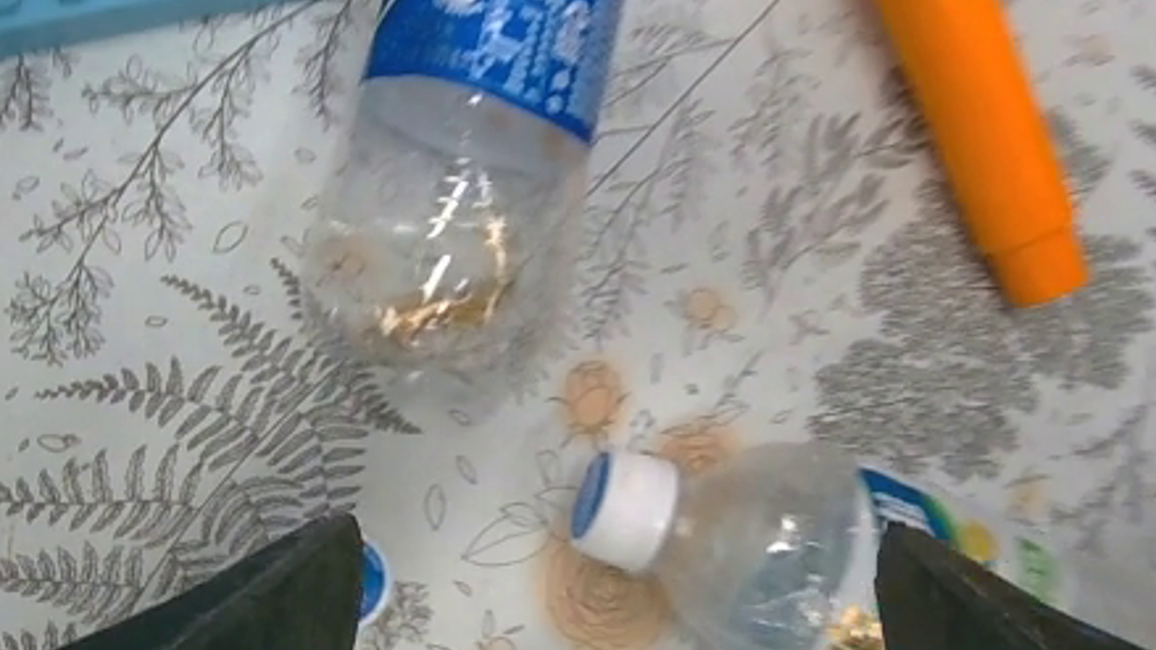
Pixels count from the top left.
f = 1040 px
<question>right or left: where does the white cap at (630, 490) have to go to get to the labelled bottle at (443, 240)?</question>
<answer>left</answer>
<question>is the white cap at (630, 490) less than 2 inches across
(yes/no)</question>
<answer>yes</answer>
<question>Picture-wise, is the labelled bottle at (443, 240) up or down from the white cap at (630, 490)?</question>
<answer>up</answer>
